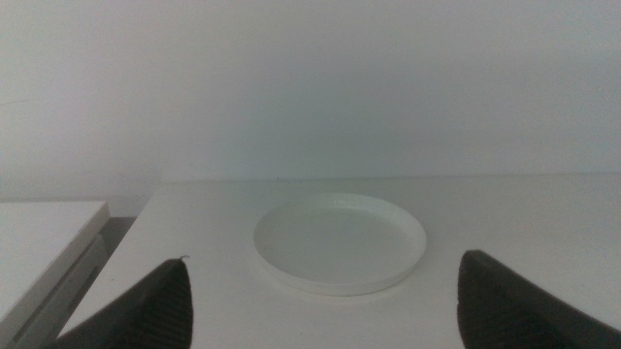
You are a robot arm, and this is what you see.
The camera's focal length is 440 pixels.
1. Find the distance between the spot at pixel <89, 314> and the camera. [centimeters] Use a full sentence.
Relative to the camera, the spot at pixel <89, 314> sits at a depth of 38.1 centimeters.
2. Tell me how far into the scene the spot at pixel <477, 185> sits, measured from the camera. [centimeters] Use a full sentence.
The spot at pixel <477, 185> sits 61.6 centimeters from the camera.
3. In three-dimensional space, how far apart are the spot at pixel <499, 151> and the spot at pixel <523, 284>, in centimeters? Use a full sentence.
The distance from the spot at pixel <499, 151> to the spot at pixel <523, 284> is 58.9 centimeters.
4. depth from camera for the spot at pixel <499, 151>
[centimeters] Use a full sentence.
In this image, the depth of the spot at pixel <499, 151> is roughly 63.9 centimeters.
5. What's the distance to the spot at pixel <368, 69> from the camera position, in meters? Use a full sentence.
The distance from the camera to the spot at pixel <368, 69> is 0.586 meters.
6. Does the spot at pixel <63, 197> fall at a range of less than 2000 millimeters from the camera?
yes
